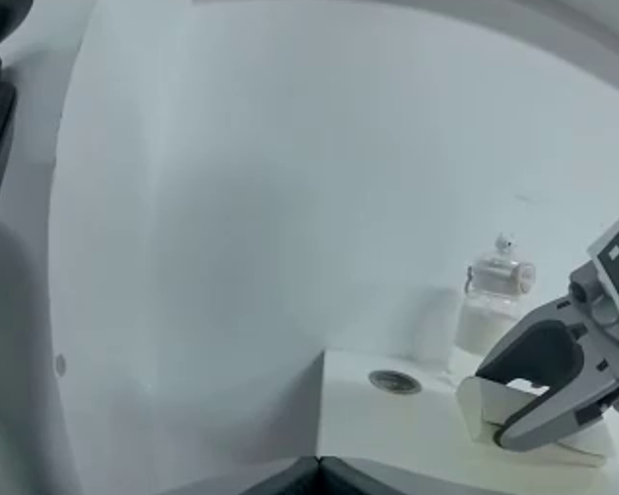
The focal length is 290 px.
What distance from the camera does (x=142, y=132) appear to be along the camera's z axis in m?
0.399

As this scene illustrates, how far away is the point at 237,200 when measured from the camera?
0.437 metres

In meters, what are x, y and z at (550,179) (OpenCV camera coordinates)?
(0.379, -0.128, 0.396)

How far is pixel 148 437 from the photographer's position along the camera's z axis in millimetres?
419

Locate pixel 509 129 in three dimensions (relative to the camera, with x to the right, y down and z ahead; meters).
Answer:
(0.303, -0.198, 0.403)

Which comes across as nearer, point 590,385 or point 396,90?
point 590,385

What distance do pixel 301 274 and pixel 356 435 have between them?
257 millimetres

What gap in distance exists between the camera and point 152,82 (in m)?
0.399

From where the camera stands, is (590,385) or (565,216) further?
(565,216)

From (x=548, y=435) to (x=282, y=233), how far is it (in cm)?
38.4

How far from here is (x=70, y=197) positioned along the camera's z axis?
0.282 metres

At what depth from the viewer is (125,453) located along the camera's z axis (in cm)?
34.6

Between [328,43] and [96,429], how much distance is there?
2.127 ft

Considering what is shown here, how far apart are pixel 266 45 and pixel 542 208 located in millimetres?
495

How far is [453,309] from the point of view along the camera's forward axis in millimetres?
408

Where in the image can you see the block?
(577,435)

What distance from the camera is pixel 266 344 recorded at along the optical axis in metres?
0.432

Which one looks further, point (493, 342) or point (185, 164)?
point (185, 164)
